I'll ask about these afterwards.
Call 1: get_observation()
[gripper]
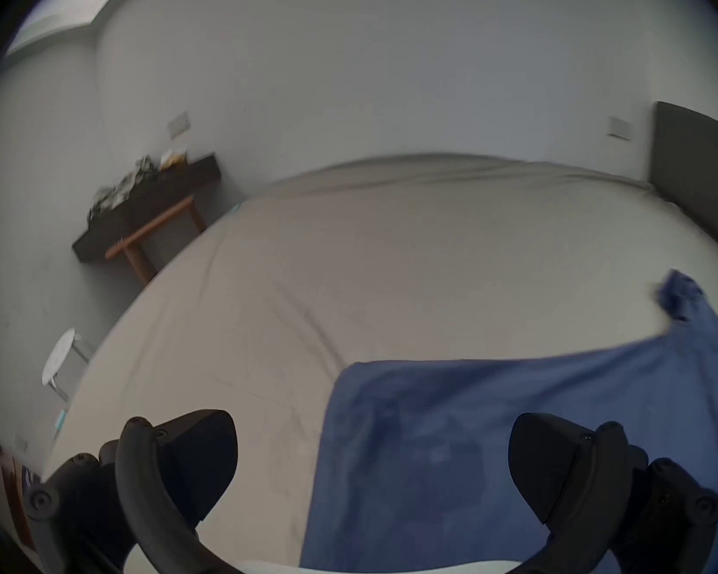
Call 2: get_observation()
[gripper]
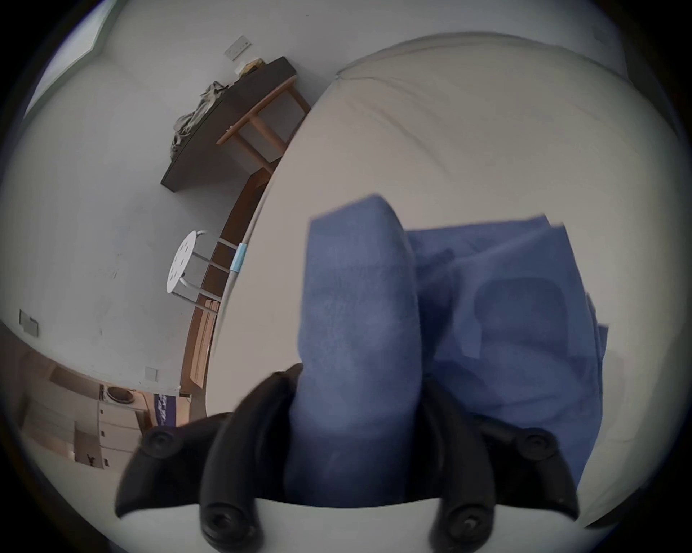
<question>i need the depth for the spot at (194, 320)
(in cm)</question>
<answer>116.3 cm</answer>
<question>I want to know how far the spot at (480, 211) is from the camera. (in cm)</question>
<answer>15.0 cm</answer>
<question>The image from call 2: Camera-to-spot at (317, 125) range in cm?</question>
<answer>38.4 cm</answer>
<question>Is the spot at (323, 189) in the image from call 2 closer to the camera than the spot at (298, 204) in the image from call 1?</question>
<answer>yes</answer>
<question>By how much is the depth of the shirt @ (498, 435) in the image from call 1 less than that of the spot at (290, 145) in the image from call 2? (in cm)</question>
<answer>25.9 cm</answer>
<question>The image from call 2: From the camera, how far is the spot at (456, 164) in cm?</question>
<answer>17.8 cm</answer>
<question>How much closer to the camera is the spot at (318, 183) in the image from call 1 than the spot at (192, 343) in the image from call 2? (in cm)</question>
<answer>32.5 cm</answer>
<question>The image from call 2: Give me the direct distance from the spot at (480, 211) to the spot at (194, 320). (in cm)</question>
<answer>159.6 cm</answer>
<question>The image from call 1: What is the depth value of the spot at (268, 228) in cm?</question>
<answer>56.6 cm</answer>
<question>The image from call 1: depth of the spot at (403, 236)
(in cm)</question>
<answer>40.7 cm</answer>
